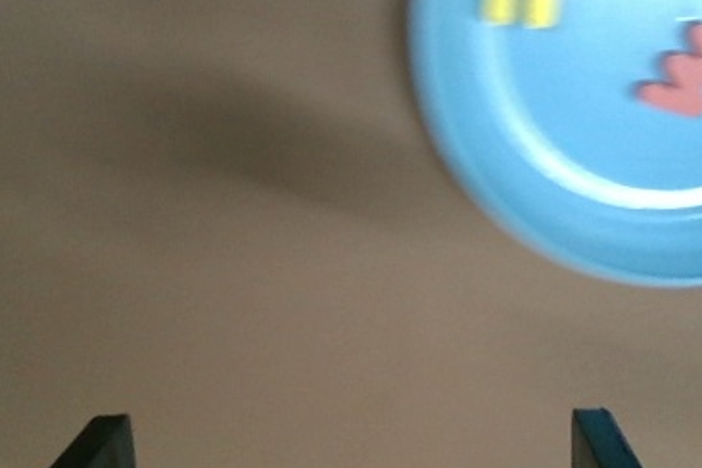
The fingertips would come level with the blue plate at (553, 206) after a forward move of 117 mm.
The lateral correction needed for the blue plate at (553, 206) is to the right.
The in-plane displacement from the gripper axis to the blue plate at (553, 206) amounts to 68 mm right and 26 mm up.
